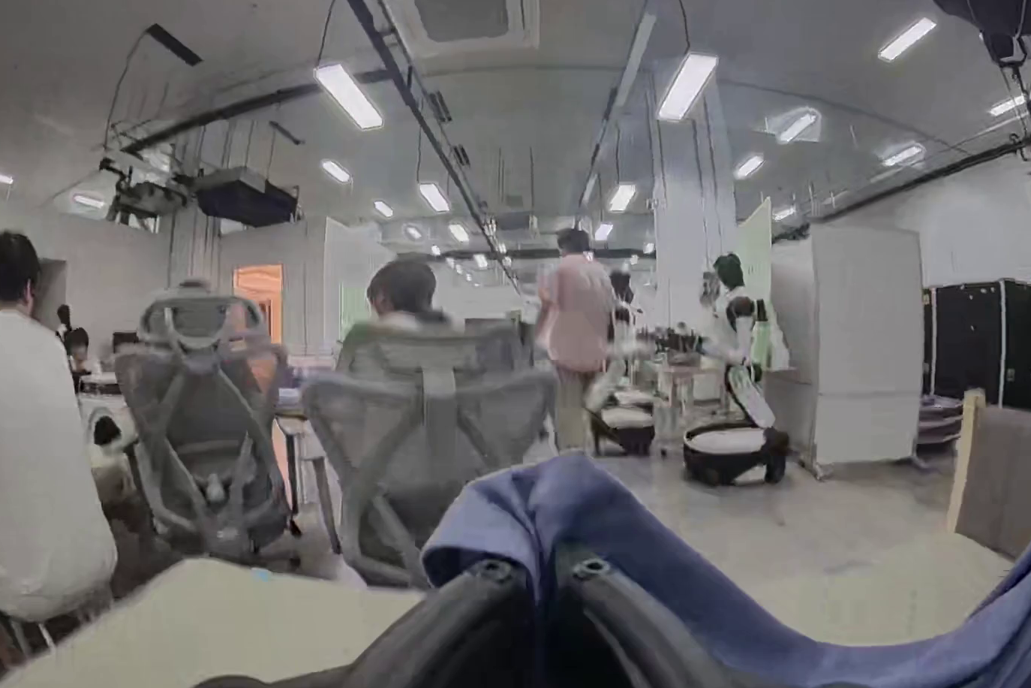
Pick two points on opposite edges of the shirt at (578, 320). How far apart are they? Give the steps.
Real size ≈ 75.5 cm
Edge pixels: (578, 253), (578, 371)
Size in the image = 371 - 253 = 118 px
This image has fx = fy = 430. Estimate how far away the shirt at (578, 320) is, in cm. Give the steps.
Depth = focal length × real size / size in the image = 430 × 75.5 / 118 = 275.1 cm
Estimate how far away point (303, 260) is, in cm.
591.5
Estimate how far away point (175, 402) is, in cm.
86.0
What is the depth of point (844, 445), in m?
2.479
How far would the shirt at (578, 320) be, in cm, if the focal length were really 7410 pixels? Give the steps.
Depth = focal length × real size / size in the image = 7410 × 75.5 / 118 = 4741.1 cm
